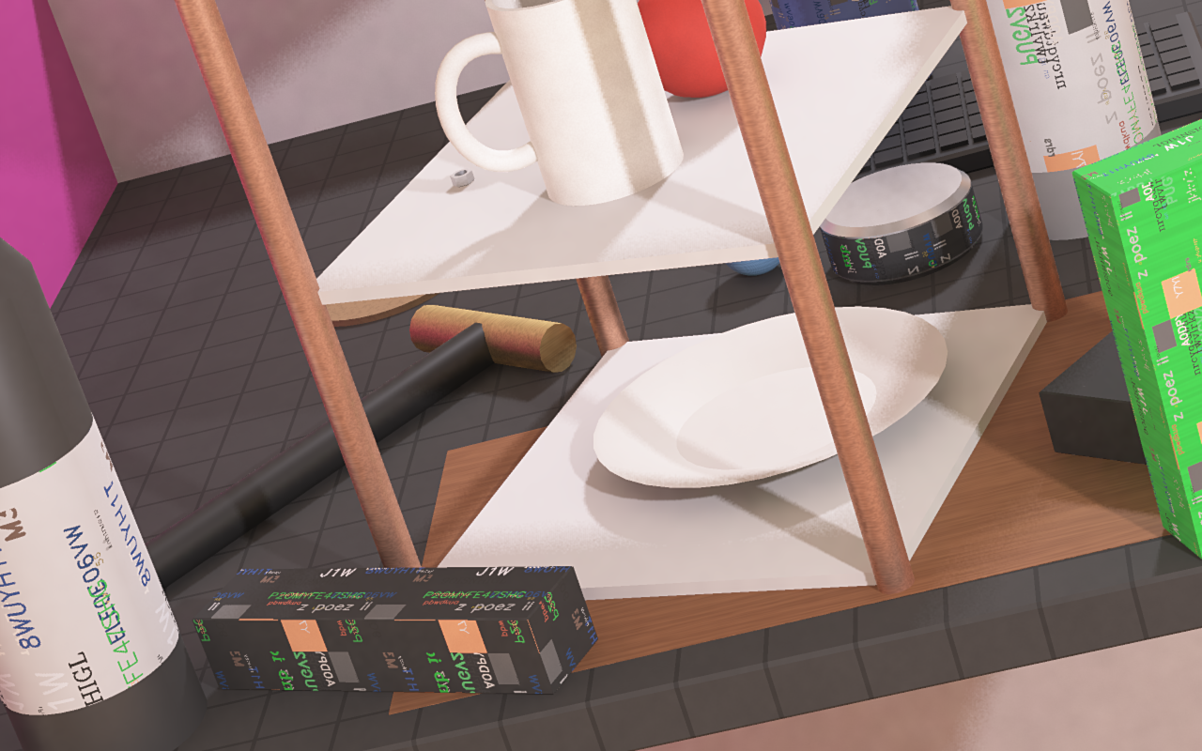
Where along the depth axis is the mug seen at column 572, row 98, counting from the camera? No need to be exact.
5 feet

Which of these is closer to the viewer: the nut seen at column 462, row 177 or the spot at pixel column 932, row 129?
the nut seen at column 462, row 177

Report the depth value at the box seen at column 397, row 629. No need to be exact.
5 feet

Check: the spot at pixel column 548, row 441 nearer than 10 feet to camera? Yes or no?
yes

